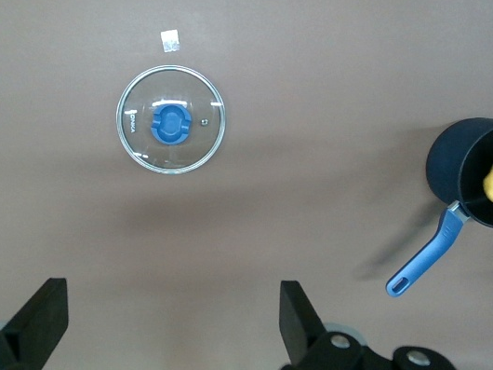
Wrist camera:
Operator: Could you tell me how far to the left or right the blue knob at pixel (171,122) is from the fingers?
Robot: left: 2.9 centimetres
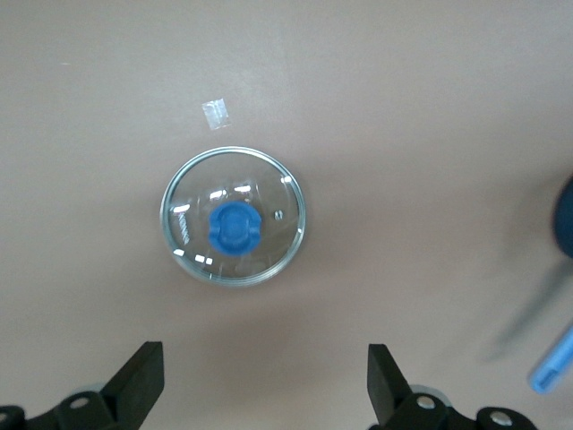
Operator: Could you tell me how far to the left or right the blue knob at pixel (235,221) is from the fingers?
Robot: left: 4.8 centimetres
